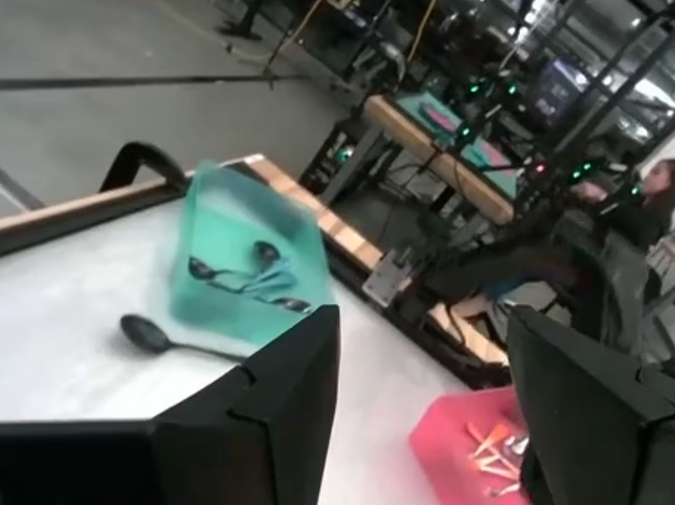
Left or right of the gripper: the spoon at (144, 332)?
left

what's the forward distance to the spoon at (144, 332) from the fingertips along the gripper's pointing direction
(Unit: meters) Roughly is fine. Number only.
0.30

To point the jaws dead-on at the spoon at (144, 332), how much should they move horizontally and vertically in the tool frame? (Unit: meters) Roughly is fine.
left by 0.23, down by 0.18

